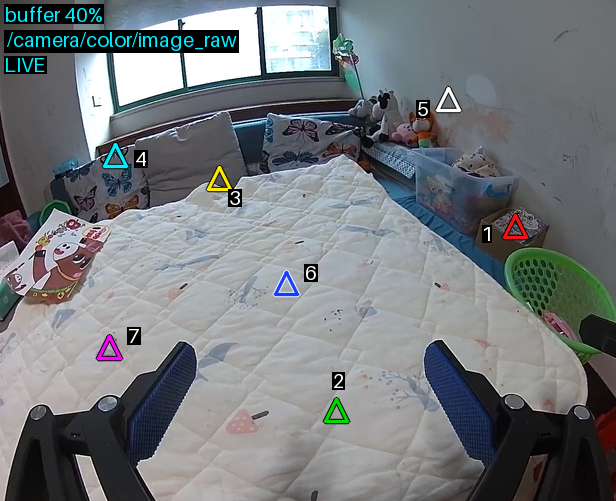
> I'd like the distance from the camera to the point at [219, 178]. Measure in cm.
154.0 cm
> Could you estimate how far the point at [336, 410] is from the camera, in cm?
20.8 cm
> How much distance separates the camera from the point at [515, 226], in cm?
87.8 cm
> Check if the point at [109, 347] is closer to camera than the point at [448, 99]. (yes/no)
Yes
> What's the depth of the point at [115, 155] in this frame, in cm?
135.1 cm
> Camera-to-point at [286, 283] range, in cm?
35.3 cm
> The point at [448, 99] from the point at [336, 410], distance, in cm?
153.6 cm
